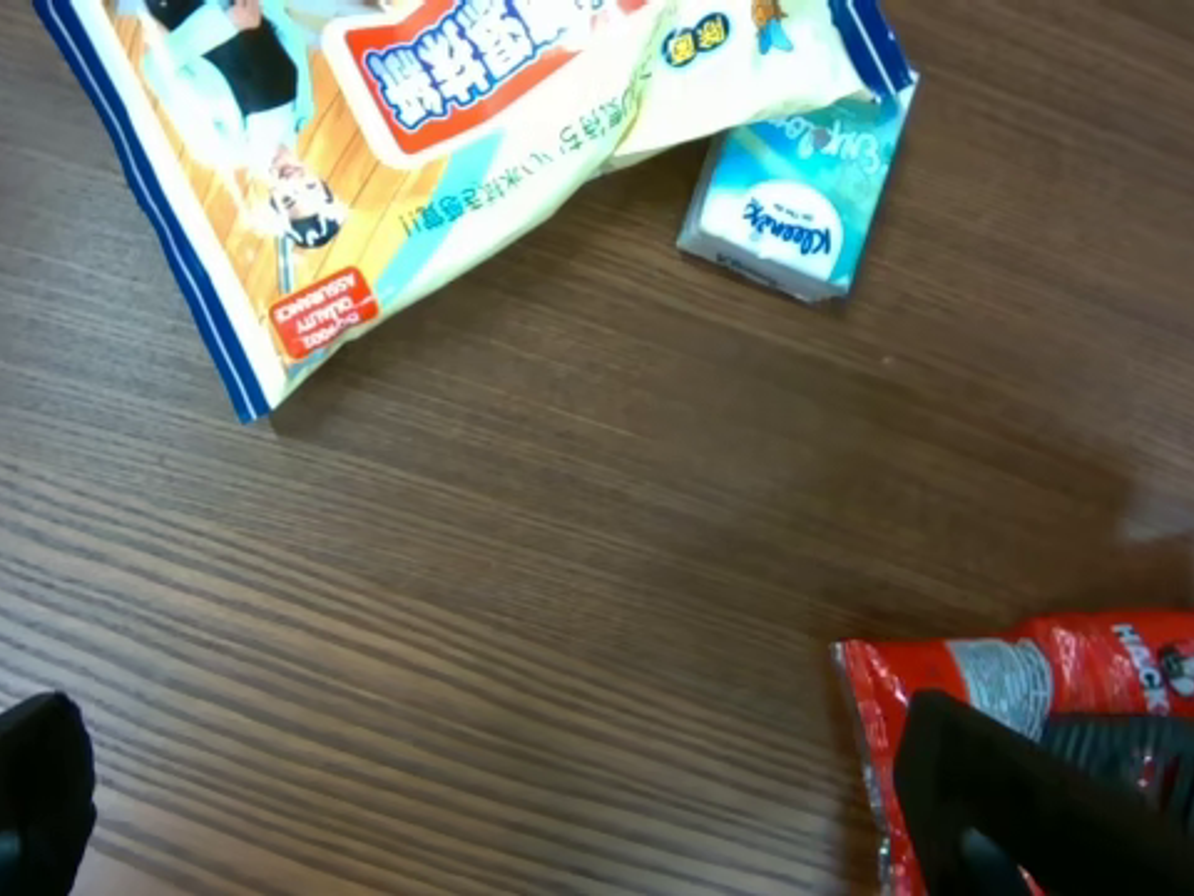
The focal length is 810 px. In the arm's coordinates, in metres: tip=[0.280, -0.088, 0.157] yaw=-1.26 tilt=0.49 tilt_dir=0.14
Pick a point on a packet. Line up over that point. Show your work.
Packet: pixel (1143, 660)
Where the gripper would land: (441, 566)
Gap right in the picture ≈ 0.230 m
Gap up in the picture ≈ -0.029 m
Picture right, in the arm's axes = (cos(yaw), sin(yaw)) = (cos(-1.26), sin(-1.26)) = (0.306, -0.952)
Picture up, in the arm's axes = (-sin(yaw), cos(yaw)) = (0.952, 0.306)
Move = gap right * picture right + gap up * picture up = 0.230 * (0.306, -0.952) + (-0.029) * (0.952, 0.306) = (0.043, -0.228) m
New position = tip + move = (0.280, -0.088) + (0.043, -0.228) = (0.323, -0.316) m
Distance to move = sqrt(0.043^2 + (-0.228)^2) = 0.232 m
Already lined up (within 0.02 m)? 0.232 >= 0.02, so no
